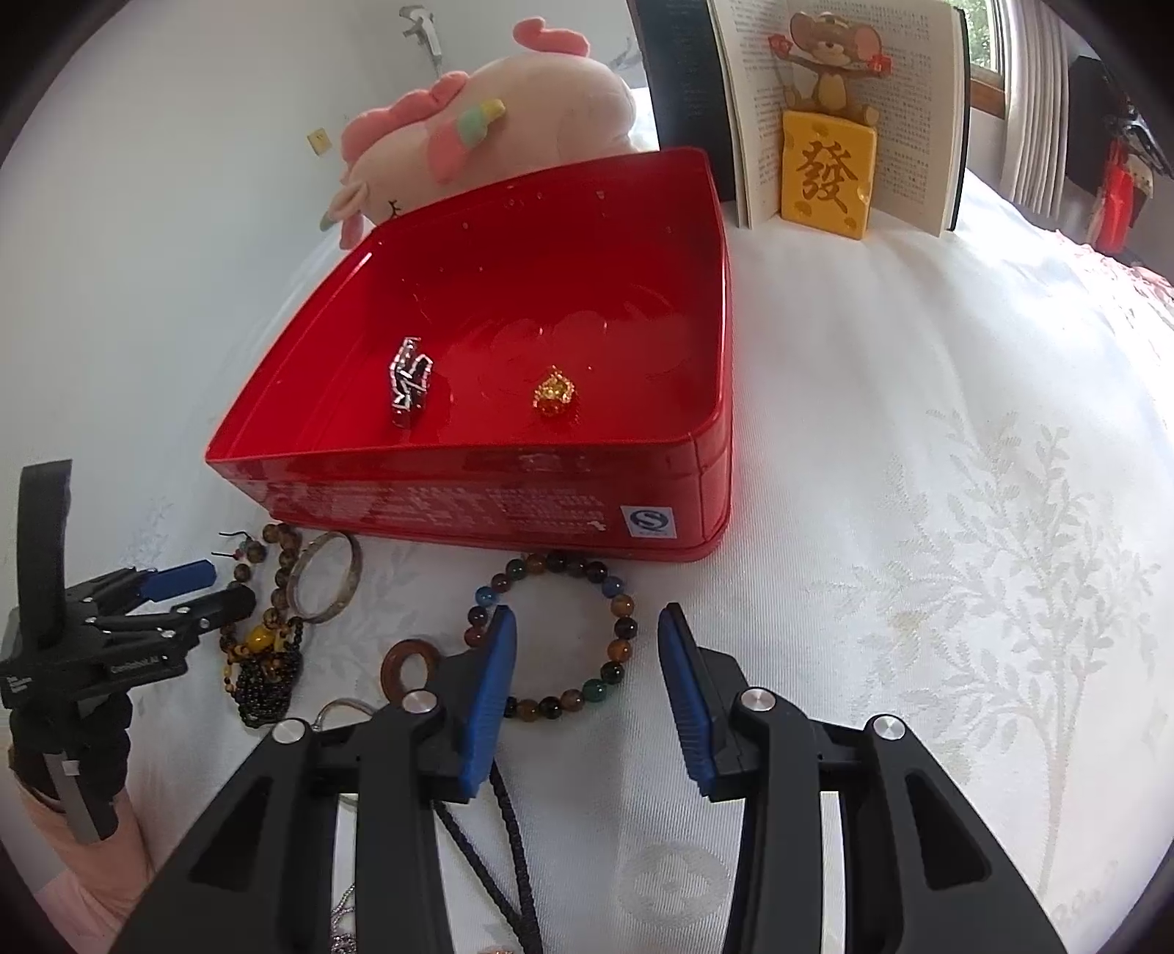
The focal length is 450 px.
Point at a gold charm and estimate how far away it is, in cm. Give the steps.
Pixel: (556, 392)
Opposite edges: (540, 413), (567, 377)
Size in the image = √((567 - 540)² + (413 - 377)²) = 45 px
Actual size ≈ 2.1 cm
Distance from the camera = focal length · actual size / size in the image = 450 · 2.1 / 45 = 21.0 cm
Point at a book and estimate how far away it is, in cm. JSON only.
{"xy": [910, 197], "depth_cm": 21.5}
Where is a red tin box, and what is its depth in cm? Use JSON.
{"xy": [596, 269], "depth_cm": 26.3}
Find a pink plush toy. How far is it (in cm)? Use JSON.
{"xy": [486, 144], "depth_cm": 27.5}
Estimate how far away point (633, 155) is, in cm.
21.0
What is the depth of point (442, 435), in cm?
21.9
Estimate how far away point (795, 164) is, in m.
0.219
